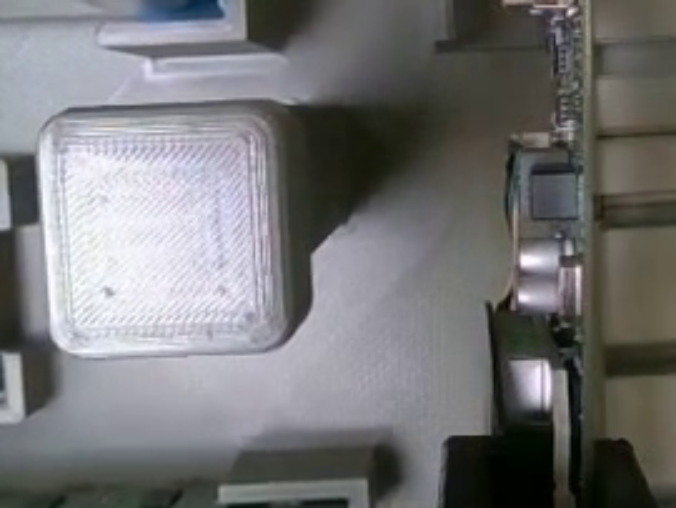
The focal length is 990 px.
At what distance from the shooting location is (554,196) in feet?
0.538

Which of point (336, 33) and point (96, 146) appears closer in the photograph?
point (96, 146)

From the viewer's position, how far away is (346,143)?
24.9 centimetres

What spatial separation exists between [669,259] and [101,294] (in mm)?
174

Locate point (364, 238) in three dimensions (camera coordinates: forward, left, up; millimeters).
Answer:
(253, -7, 4)

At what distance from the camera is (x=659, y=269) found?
0.823 feet

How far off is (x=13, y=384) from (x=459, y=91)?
130mm

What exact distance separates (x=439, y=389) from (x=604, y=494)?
4.55 inches

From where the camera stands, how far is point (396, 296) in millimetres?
255

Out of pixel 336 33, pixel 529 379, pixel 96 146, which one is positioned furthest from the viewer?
pixel 336 33

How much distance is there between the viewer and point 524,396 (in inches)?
6.52

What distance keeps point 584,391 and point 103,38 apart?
131mm

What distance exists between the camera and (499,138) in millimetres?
246

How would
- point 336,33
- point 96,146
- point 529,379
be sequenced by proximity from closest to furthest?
point 96,146 → point 529,379 → point 336,33

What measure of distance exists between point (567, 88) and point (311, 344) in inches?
4.52

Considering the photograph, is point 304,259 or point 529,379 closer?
point 304,259

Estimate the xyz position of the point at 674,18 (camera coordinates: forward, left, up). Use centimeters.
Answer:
(24.1, -8.6, 6.0)

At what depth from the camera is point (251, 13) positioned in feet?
0.705

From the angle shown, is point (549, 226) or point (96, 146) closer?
point (96, 146)

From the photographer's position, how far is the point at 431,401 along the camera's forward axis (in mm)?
258

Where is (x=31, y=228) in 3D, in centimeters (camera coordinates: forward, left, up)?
(26.2, 7.7, 0.7)

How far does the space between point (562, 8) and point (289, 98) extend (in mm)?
98

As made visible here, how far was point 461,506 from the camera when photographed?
137 millimetres
